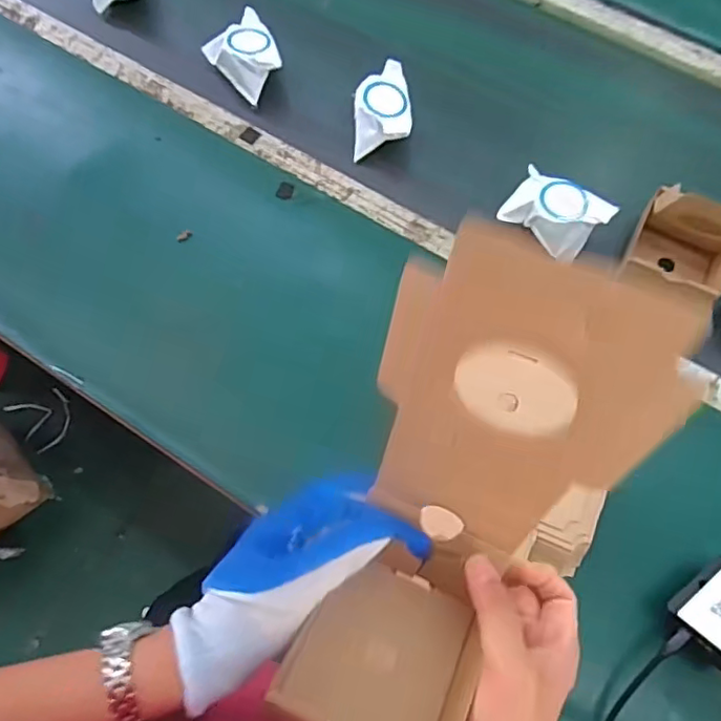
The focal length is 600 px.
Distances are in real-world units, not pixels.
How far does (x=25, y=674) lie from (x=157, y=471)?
3.469 feet

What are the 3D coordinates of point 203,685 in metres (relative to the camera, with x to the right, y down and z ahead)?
(-0.081, 0.168, 0.302)

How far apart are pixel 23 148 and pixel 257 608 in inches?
25.72

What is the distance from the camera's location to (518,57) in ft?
2.78

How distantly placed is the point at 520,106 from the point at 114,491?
1077mm

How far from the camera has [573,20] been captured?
89.3 cm

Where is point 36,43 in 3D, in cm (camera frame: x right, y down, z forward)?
(-43.5, -42.4, 81.7)

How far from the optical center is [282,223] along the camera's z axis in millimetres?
714

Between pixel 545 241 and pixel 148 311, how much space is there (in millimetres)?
456

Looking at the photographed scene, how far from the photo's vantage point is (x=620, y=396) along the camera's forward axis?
245 millimetres

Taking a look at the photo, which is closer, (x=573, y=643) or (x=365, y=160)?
(x=573, y=643)

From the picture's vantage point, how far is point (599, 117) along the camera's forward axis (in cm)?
86.3

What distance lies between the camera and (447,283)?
0.774ft

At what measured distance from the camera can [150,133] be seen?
2.471ft

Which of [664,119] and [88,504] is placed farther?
[88,504]

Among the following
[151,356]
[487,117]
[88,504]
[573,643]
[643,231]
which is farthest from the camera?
[88,504]

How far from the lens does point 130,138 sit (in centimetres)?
74.5

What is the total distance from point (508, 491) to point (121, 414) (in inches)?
16.99

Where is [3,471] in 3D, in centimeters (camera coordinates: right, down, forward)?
(-67.7, 21.1, 112.0)

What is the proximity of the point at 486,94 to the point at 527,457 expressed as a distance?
27.05 inches

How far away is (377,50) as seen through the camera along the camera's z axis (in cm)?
81.7

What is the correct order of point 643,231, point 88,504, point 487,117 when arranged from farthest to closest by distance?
1. point 88,504
2. point 487,117
3. point 643,231

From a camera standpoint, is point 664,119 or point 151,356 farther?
point 664,119
